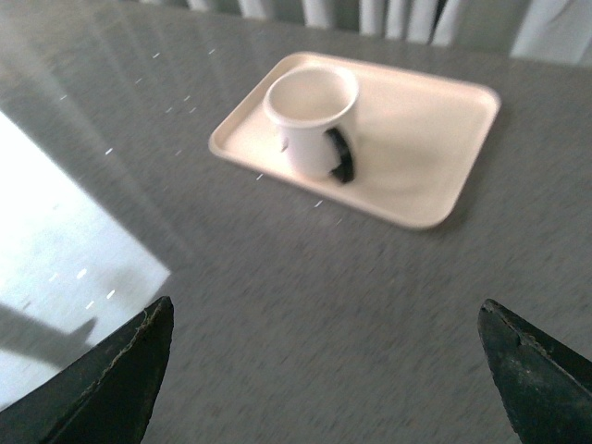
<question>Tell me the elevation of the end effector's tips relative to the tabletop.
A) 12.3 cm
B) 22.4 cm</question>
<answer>B) 22.4 cm</answer>
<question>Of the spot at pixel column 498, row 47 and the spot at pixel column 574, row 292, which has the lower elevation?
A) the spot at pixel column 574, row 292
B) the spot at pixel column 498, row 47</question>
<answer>A) the spot at pixel column 574, row 292</answer>
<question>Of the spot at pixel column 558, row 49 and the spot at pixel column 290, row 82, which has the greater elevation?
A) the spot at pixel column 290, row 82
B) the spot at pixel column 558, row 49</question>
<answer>A) the spot at pixel column 290, row 82</answer>
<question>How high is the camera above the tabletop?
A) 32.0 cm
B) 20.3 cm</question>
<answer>A) 32.0 cm</answer>
